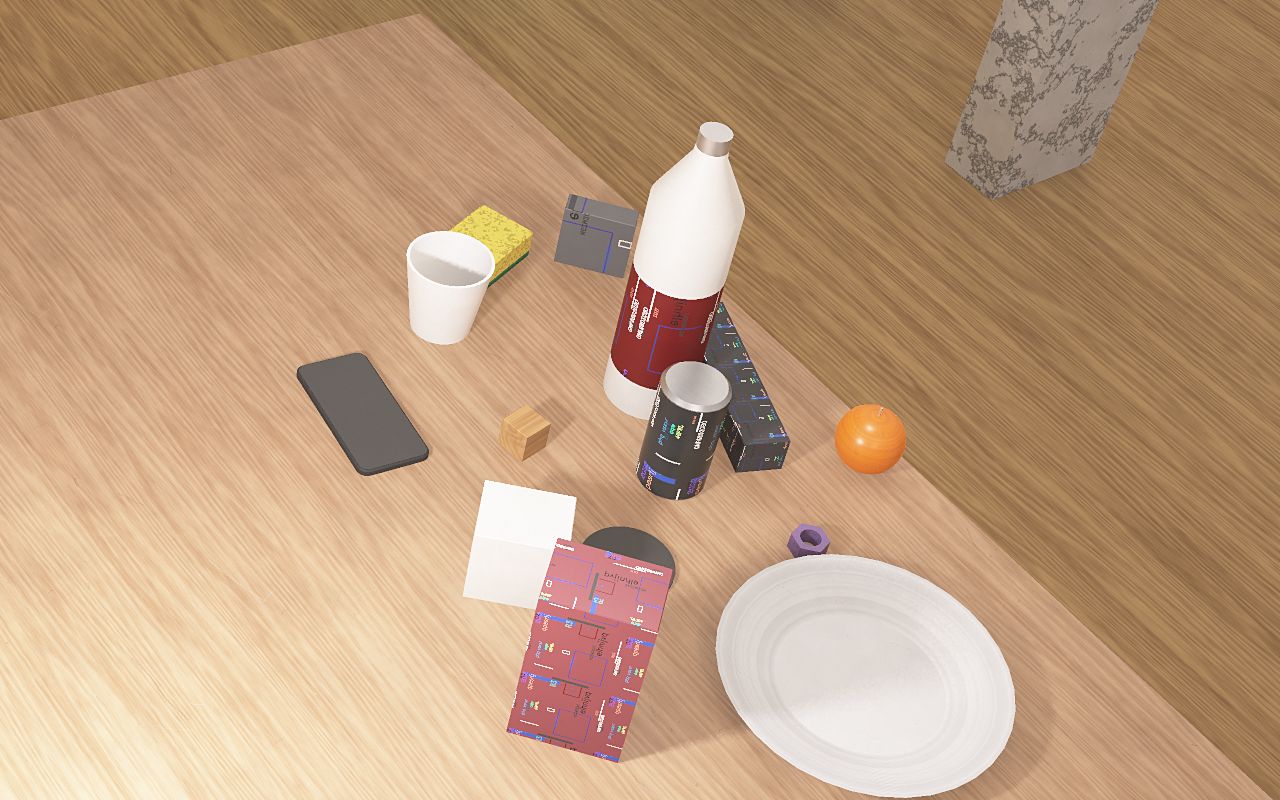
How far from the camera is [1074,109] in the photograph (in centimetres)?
389.5

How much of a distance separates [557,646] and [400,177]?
748 mm

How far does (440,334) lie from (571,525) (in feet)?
1.06

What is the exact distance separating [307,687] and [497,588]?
0.19 m

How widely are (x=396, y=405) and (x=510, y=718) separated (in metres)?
0.38

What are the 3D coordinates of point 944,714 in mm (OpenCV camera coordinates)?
(262, 271, 1734)

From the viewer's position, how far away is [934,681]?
5.773 feet

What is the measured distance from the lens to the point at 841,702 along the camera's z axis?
1.72 metres

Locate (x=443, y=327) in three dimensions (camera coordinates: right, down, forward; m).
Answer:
(-0.189, -0.070, 1.940)

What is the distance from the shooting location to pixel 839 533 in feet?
6.16

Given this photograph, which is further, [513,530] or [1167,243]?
[1167,243]

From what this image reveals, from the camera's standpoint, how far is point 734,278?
3589mm

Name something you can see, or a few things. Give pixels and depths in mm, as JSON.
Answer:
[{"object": "can", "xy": [683, 430], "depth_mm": 1800}, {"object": "box", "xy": [596, 236], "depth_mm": 2057}]

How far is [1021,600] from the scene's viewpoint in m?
1.86

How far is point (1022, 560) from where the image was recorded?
10.518 feet

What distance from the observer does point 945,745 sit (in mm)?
1703

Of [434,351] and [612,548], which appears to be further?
[434,351]
